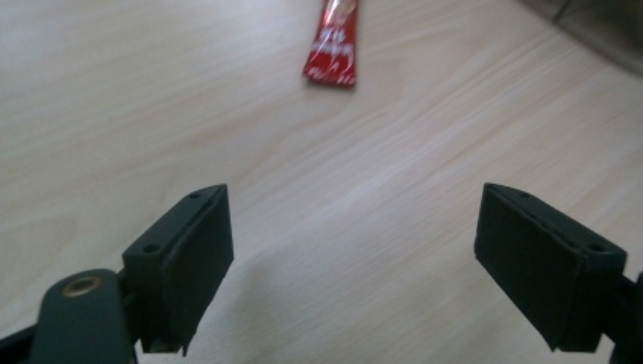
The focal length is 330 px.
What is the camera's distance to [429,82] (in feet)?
0.572

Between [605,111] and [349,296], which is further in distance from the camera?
[605,111]

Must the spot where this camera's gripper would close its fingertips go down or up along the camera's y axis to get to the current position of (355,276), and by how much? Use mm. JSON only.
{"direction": "down", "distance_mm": 29}

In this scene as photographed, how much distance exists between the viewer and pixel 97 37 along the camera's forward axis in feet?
0.587

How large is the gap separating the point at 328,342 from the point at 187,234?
72mm

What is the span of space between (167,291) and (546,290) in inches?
3.11

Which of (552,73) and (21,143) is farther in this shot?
(552,73)

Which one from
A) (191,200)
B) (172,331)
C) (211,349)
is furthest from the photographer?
(211,349)

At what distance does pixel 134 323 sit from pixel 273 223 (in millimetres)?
75

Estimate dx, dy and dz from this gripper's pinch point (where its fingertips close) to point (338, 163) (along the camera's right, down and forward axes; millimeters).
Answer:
(-2, -16, 36)

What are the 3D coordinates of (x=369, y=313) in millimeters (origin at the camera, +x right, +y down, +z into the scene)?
(18, 49, 122)

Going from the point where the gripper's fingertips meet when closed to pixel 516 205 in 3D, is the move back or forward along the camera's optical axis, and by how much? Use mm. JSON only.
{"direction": "back", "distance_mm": 32}

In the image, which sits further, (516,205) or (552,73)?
(552,73)

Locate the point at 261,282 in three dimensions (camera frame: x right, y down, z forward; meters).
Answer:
(-0.023, 0.038, 0.125)

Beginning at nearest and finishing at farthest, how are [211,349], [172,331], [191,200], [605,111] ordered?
[172,331], [191,200], [211,349], [605,111]

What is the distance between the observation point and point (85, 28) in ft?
0.596

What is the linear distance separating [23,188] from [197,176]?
7.2 cm

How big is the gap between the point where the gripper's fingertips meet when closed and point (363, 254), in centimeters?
2.9

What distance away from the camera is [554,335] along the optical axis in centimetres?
6.9

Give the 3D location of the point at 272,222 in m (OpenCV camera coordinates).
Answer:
(-0.020, 0.016, 0.136)

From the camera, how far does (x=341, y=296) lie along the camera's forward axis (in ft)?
0.407

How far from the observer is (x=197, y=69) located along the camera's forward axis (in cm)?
17.2

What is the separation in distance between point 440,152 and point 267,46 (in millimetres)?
109

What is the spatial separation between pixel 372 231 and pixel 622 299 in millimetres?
83

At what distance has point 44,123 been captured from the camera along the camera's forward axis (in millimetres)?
152

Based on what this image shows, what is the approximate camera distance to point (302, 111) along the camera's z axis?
0.162 meters

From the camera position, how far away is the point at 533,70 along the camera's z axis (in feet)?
0.598
